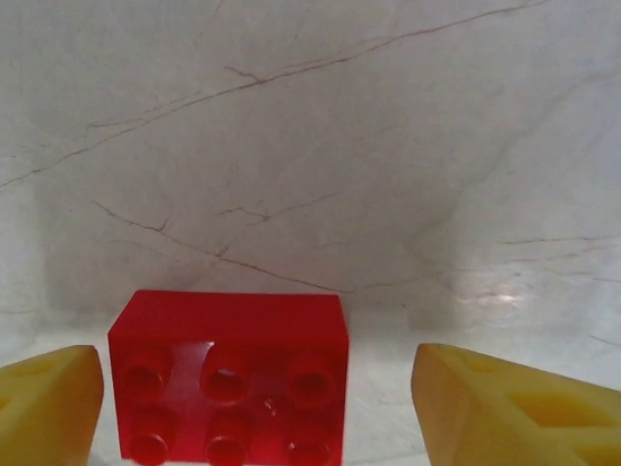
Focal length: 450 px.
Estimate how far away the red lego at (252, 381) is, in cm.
8.9
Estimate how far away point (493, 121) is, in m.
0.090
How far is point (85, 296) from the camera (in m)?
0.107
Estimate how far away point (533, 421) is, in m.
0.061
